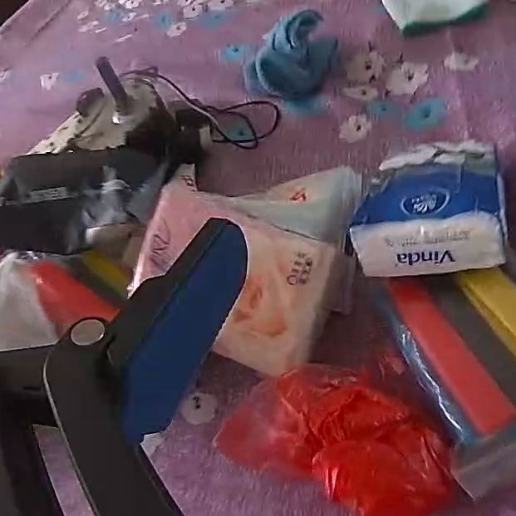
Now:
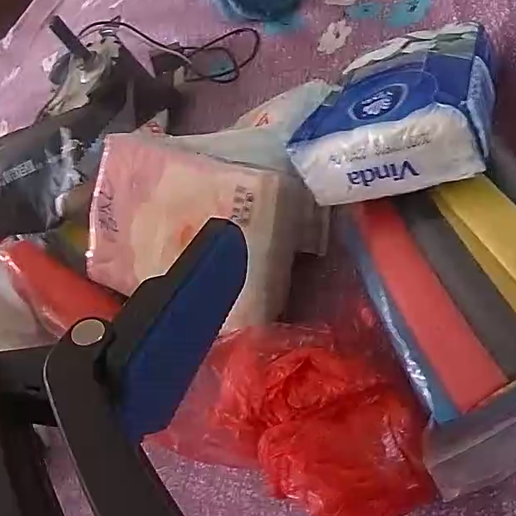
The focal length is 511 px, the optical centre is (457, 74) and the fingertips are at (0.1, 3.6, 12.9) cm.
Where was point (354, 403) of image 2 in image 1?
[396, 428]
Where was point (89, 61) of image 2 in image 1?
[127, 105]
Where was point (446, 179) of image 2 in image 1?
[474, 267]
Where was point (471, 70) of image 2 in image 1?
[496, 186]
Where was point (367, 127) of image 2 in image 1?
[418, 221]
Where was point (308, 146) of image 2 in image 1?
[367, 229]
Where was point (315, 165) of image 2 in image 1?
[370, 244]
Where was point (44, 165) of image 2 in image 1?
[79, 195]
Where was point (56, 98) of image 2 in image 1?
[87, 131]
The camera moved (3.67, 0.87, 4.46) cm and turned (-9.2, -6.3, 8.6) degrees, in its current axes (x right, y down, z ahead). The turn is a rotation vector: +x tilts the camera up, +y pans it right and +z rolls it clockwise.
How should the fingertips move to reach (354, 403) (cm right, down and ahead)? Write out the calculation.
Same point in image 1: (396, 428)
Lens distortion: too large to triangulate
Depth ≈ 10.4 cm
Right of the camera ≈ -2.5 cm
Down from the camera ≈ 8.0 cm
From the fingertips = (right, down, depth) − fingertips = (-2.5, 8.0, 10.4) − (0.1, 3.6, 12.9) = (-2.6, 4.4, -2.5) cm
Is that point where the fingertips would close? no
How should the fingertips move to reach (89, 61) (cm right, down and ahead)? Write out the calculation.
Same point in image 1: (127, 105)
Lens distortion: too large to triangulate
Depth ≈ 21.3 cm
Right of the camera ≈ -18.9 cm
Down from the camera ≈ -0.7 cm
From the fingertips = (right, down, depth) − fingertips = (-18.9, -0.7, 21.3) − (0.1, 3.6, 12.9) = (-19.0, -4.3, 8.4) cm
Is that point where the fingertips would close? no
